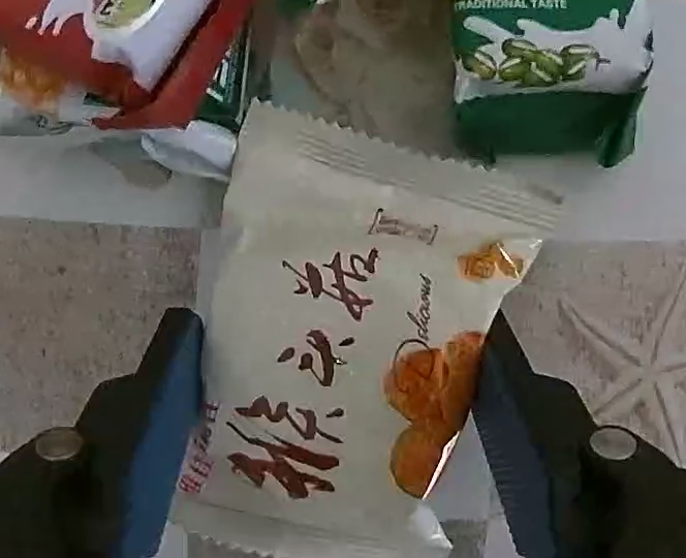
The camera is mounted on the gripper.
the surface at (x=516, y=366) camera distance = 9.9 centimetres
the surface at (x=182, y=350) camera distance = 10.2 centimetres
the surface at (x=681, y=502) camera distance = 6.7 centimetres
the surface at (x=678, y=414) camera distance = 12.4 centimetres
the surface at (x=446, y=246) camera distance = 11.1 centimetres
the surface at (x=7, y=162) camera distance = 14.5 centimetres
